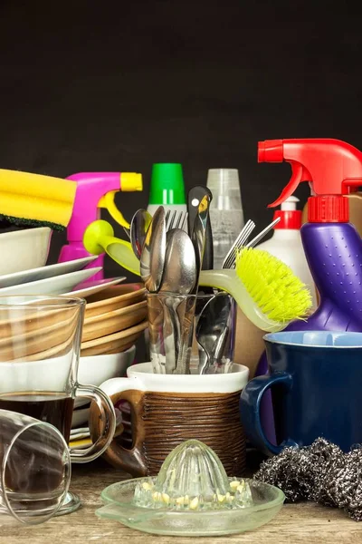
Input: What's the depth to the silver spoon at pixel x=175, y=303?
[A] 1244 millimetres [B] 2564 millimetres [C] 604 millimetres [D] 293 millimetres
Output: [A] 1244 millimetres
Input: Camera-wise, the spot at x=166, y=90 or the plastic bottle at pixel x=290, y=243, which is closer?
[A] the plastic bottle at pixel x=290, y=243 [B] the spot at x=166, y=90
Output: [A] the plastic bottle at pixel x=290, y=243
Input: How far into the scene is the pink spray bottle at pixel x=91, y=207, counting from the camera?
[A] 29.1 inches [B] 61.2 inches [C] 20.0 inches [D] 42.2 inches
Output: [B] 61.2 inches
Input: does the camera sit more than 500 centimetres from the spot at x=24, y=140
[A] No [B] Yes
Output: [A] No
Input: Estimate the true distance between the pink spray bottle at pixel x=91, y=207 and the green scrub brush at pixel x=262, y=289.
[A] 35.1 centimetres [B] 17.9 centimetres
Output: [A] 35.1 centimetres
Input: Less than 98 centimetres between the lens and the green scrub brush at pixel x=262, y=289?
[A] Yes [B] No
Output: [B] No
